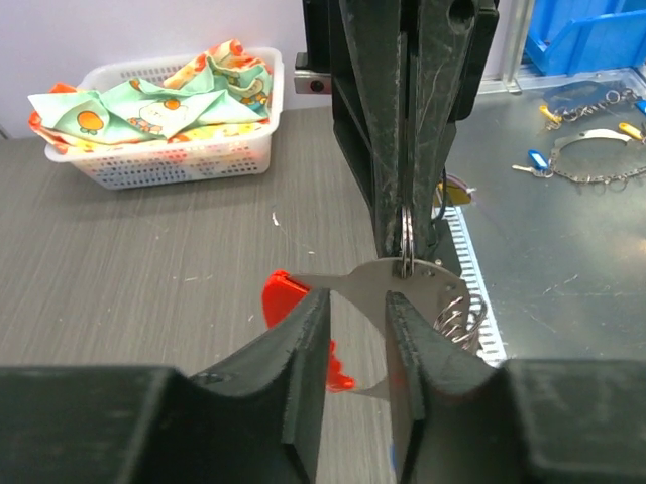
1. Estimate how far the surface at (212, 165) lies from the surface at (5, 243) in the physical scene. (in centimeters) No need to be exact. Answer in JSON.
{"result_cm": 34}
2. Of the two, the surface at (122, 332) and the surface at (182, 61), which is closest to the camera? Answer in JSON.
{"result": "surface at (122, 332)"}
3. I need to know which is nearer the camera, the surface at (388, 425) or the surface at (5, 243). Answer in JSON.
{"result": "surface at (388, 425)"}
4. So how far away from us is the surface at (605, 159) in this picture (centimeters)? No need to be exact. Answer in JSON.
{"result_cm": 66}
5. Which one's nearer, the surface at (521, 353) or the surface at (212, 165)? Answer in JSON.
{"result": "surface at (521, 353)"}
6. Estimate the true distance between the surface at (182, 61) and the surface at (122, 332). (in centimeters) No need to be exact. Answer in JSON.
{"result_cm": 50}
